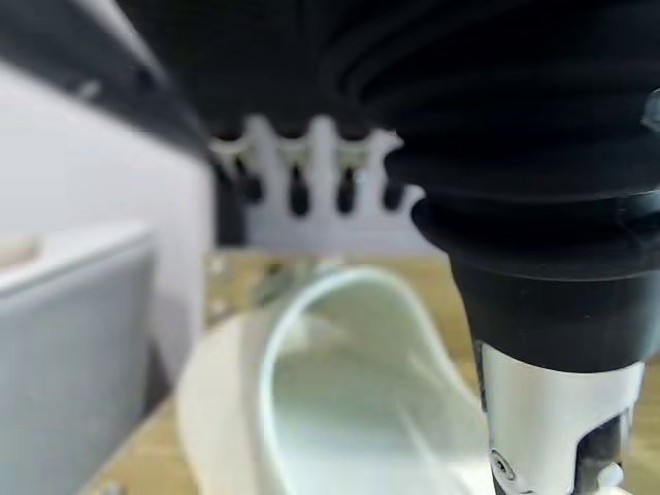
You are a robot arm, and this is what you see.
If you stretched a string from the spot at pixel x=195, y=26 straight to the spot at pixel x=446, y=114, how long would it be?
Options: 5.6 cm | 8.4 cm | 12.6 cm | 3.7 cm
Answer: 5.6 cm
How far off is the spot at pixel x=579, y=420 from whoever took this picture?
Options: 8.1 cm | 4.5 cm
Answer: 8.1 cm
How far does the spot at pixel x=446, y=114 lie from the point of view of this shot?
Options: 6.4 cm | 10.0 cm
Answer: 6.4 cm
